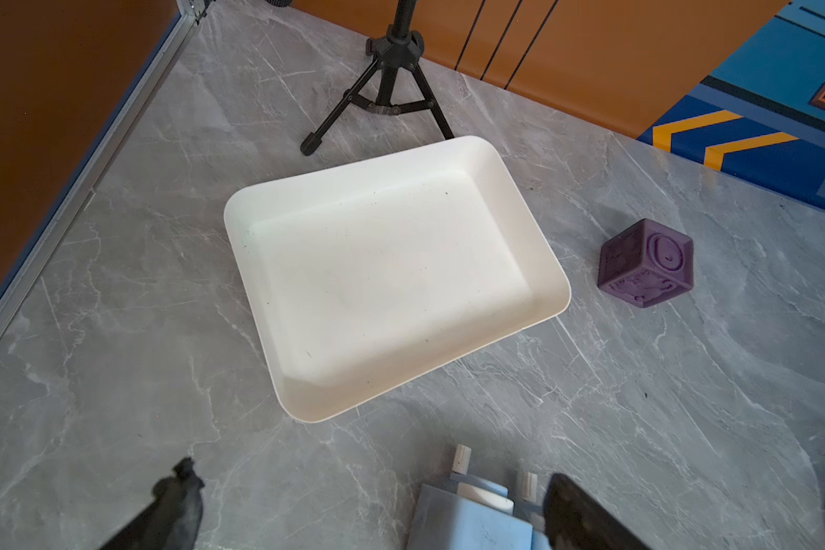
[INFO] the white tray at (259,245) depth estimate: 31.9 cm
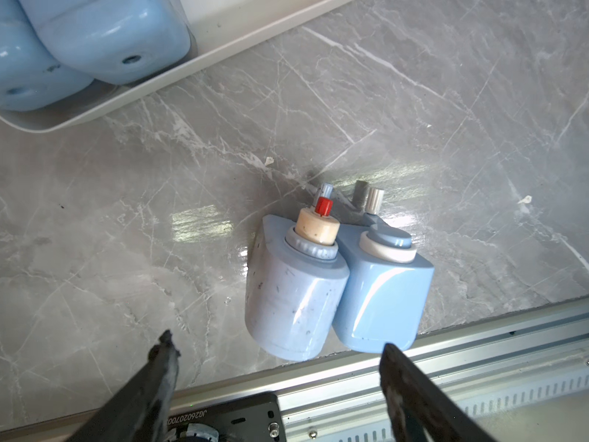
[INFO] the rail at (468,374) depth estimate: 29.3 cm
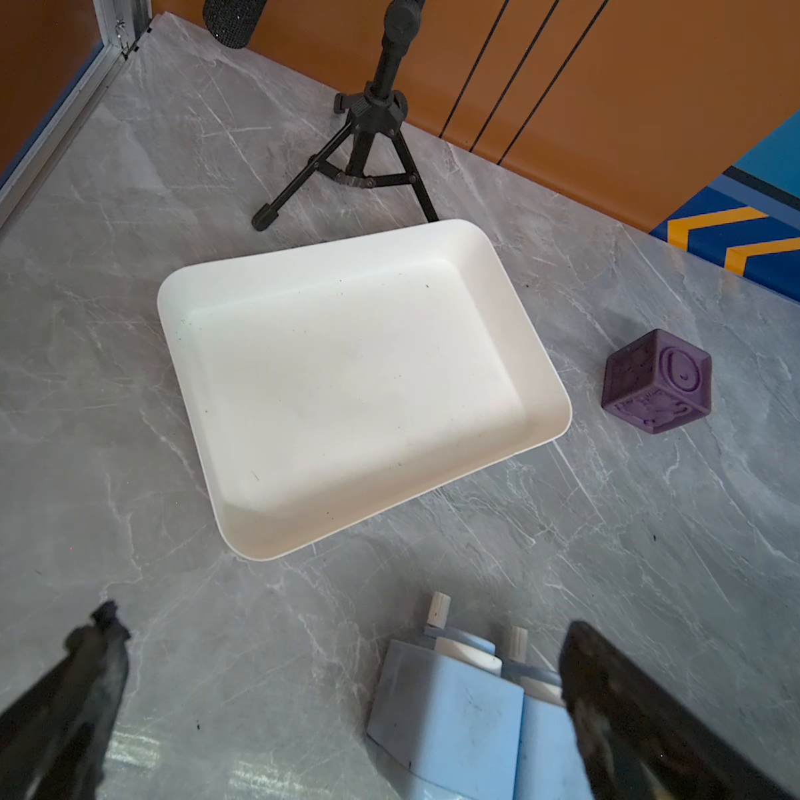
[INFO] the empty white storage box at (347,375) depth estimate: 35.0 cm
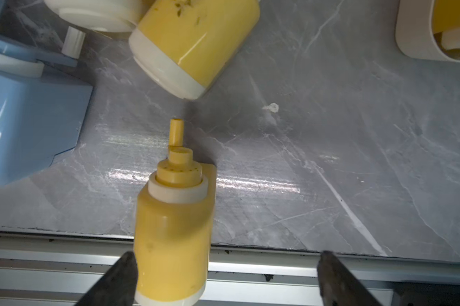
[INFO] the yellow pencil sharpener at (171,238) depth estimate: 12.6 cm
